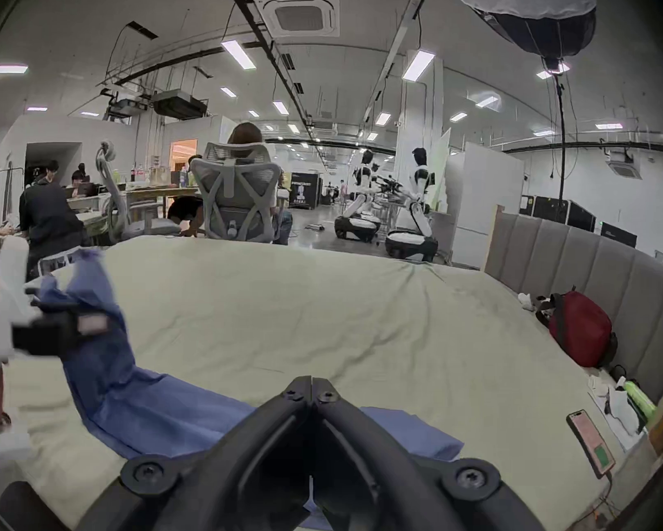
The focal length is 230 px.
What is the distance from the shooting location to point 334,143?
7.135 metres

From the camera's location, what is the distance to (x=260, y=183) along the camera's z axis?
120.0cm

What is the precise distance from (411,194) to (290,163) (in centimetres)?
587.4

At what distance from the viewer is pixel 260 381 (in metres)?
0.306

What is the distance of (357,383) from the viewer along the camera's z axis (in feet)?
1.089

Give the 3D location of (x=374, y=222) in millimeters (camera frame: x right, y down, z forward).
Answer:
(753, -744, 3952)

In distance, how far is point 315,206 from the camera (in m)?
7.063

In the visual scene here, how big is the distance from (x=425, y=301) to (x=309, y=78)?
26.074 feet

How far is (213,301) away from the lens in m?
0.514

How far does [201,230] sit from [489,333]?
3.041m

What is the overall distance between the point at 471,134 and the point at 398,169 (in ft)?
11.337

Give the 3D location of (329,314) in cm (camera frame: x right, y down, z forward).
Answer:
(-0.3, 11.3, 53.4)

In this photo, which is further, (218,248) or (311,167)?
(311,167)

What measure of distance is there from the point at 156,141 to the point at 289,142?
444.9 cm

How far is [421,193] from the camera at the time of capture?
9.011 ft

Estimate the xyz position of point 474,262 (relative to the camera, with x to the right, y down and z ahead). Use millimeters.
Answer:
(2040, -65, 2953)

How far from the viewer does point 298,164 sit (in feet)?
24.410

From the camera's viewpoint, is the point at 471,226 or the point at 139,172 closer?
the point at 139,172

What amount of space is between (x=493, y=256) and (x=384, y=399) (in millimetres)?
1094

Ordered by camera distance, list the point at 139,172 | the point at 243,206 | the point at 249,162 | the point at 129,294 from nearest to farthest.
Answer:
the point at 129,294 → the point at 249,162 → the point at 243,206 → the point at 139,172

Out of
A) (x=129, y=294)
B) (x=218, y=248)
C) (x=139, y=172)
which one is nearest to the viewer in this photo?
(x=129, y=294)

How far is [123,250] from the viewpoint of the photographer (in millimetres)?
789

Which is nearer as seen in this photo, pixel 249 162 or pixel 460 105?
pixel 249 162
